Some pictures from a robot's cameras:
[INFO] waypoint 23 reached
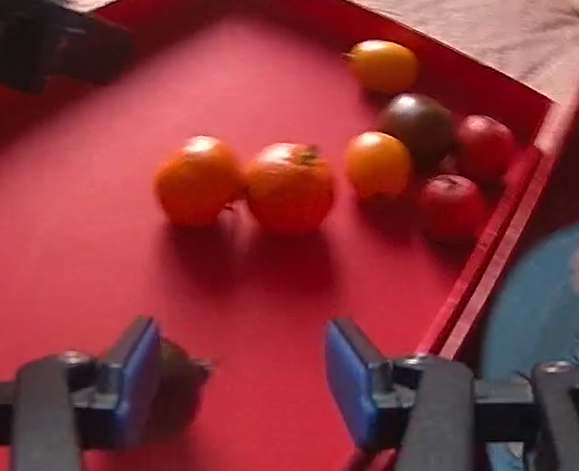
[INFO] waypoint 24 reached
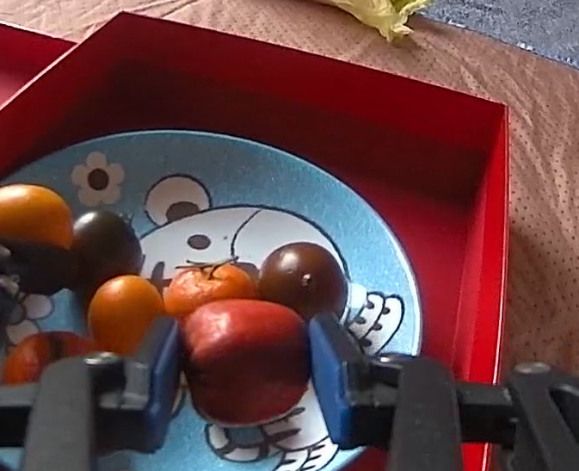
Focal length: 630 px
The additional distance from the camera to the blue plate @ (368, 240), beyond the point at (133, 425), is 19.4cm.
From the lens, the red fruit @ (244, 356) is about 13.9cm away.
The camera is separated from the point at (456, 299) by 30.8cm.
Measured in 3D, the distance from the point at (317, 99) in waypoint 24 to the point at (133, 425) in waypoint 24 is 28.6cm.
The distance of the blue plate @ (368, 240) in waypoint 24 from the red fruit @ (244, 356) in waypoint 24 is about 16.3cm.
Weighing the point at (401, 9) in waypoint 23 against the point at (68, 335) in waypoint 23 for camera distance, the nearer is the point at (68, 335) in waypoint 23.
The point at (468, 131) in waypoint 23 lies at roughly 31.9cm from the camera.
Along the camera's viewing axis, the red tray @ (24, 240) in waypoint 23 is 26.1cm out.
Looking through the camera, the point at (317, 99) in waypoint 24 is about 36.0cm away.
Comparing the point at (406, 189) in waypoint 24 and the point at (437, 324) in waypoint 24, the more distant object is the point at (406, 189) in waypoint 24.
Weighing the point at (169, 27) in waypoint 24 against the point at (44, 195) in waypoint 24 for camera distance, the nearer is the point at (44, 195) in waypoint 24.
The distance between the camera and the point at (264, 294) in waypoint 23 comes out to 26.4cm.
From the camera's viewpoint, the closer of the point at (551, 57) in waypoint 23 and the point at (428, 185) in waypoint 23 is the point at (428, 185) in waypoint 23.
